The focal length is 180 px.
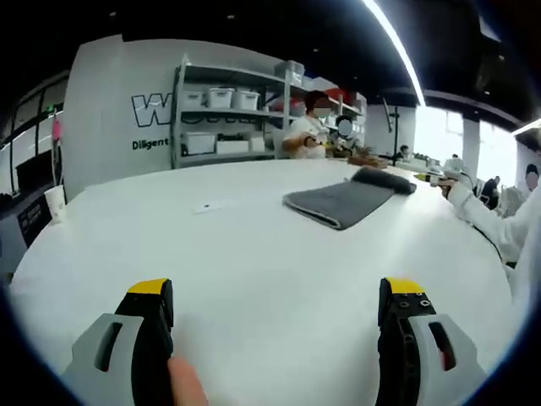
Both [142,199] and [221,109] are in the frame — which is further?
[221,109]

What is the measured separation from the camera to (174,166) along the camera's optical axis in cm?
214.2

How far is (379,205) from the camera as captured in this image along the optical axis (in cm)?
37.9

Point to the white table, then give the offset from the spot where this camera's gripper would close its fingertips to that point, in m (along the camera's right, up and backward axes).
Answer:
[237, 253], offset (-0.043, -0.012, -0.088)

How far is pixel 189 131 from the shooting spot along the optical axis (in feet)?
7.192

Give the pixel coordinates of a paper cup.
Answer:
(57,201)

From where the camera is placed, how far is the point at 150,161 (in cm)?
196.3

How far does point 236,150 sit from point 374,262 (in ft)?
7.913

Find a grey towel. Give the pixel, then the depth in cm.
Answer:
(344, 201), 39.0 cm

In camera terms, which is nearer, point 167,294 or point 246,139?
point 167,294

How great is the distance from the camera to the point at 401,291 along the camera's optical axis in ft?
0.237

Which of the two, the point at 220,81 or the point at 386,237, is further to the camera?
the point at 220,81

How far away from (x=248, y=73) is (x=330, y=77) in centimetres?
279.5

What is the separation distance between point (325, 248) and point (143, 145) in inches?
99.88

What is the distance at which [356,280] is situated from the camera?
0.168m

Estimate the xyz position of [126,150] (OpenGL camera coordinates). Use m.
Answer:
(-1.925, 0.673, -1.671)

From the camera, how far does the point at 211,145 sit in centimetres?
213.4

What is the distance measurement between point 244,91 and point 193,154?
3.292 feet

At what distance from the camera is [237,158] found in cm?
274.9

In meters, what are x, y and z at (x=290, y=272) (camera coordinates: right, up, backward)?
(0.018, -0.076, -0.183)
